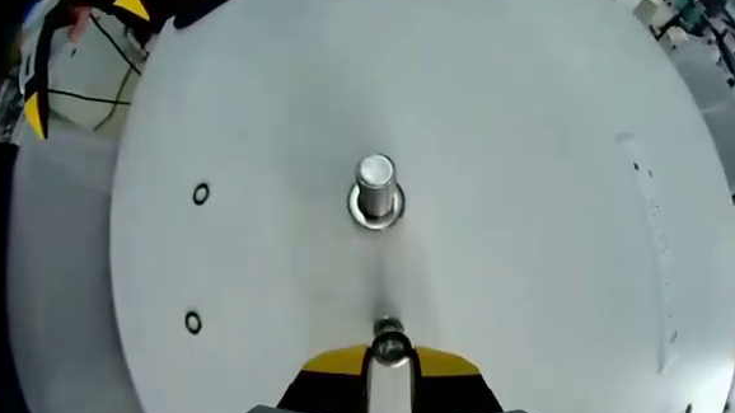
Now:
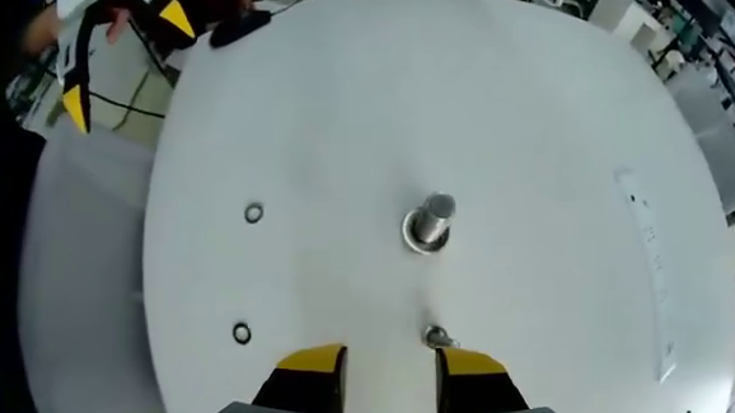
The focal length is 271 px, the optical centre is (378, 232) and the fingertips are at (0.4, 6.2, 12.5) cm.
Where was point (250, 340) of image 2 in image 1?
[200, 330]
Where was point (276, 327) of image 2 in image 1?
[226, 316]
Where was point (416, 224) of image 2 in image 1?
[361, 196]
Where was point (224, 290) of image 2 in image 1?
[177, 277]
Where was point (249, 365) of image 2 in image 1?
[204, 356]
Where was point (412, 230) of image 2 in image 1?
[359, 204]
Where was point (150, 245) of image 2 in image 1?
[116, 237]
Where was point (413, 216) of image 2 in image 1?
[357, 188]
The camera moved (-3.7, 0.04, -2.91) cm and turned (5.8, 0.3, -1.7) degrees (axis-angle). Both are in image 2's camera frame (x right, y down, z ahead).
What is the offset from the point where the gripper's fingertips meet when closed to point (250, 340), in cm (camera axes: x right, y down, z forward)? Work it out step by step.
Match in image 1: (200, 330)
Lens distortion: too large to triangulate
Depth by eye ≈ 18.9 cm
Right of the camera ≈ -10.4 cm
Down from the camera ≈ 8.8 cm
Offset = (right, down, depth) - fingertips = (-10.4, 8.8, 18.9) - (0.4, 6.2, 12.5) = (-10.8, 2.6, 6.4) cm
Between the fingers? no
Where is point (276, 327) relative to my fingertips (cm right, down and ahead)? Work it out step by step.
Match in image 1: (226, 316)
Lens distortion: too large to triangulate
Depth by eye ≈ 19.3 cm
Right of the camera ≈ -8.0 cm
Down from the camera ≈ 7.5 cm
Offset = (right, down, depth) - fingertips = (-8.0, 7.5, 19.3) - (0.4, 6.2, 12.5) = (-8.4, 1.3, 6.8) cm
Between the fingers? no
